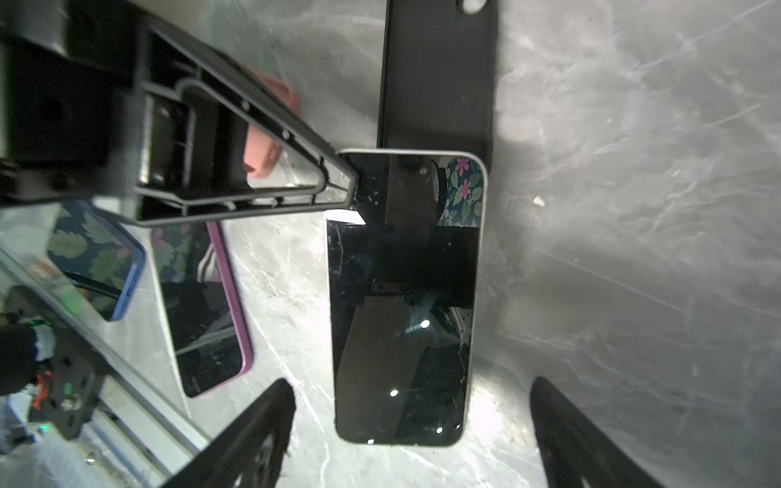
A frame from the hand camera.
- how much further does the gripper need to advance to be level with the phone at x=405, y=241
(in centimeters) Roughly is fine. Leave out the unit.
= 4
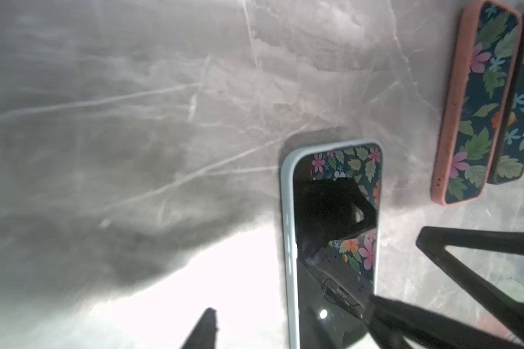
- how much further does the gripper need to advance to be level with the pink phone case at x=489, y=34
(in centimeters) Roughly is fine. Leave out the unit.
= 14
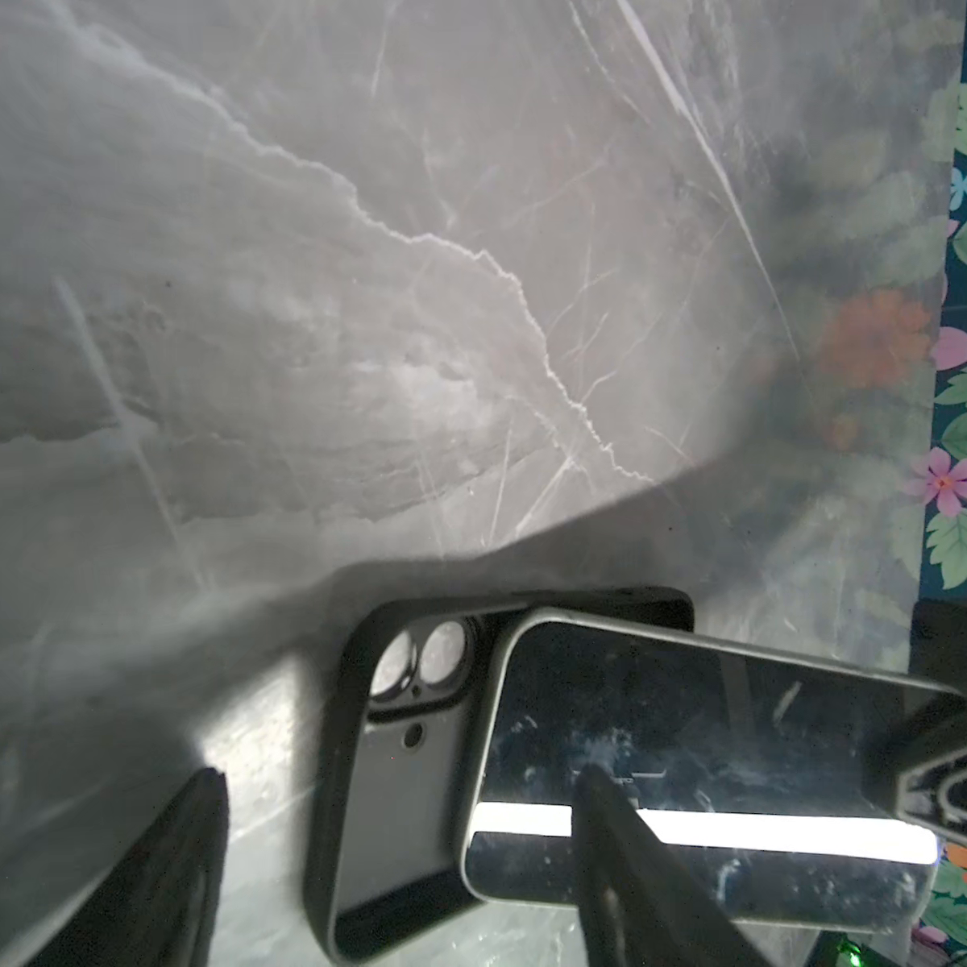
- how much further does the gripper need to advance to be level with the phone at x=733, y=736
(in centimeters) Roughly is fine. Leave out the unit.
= 4
